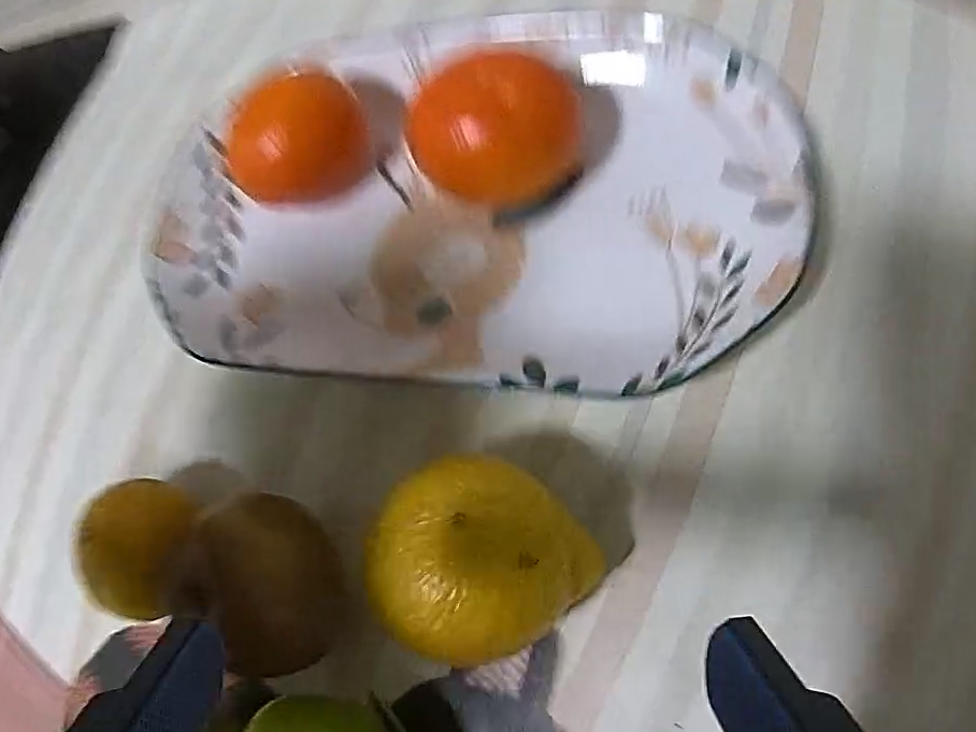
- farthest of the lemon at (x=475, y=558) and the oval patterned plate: the oval patterned plate
